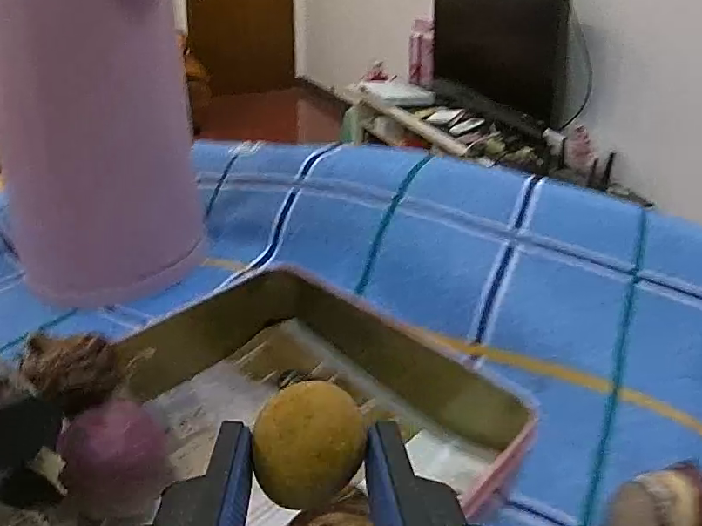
Looking at the picture, what's the actual width of the round yellow-brown fruit? Reply in plain English. Answer: 24 millimeters or so.
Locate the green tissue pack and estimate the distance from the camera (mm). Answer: I can't spot any green tissue pack.
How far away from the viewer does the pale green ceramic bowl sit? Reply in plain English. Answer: I don't see a pale green ceramic bowl.
Find a purple fruit and give the pixel. Answer: [111, 459]
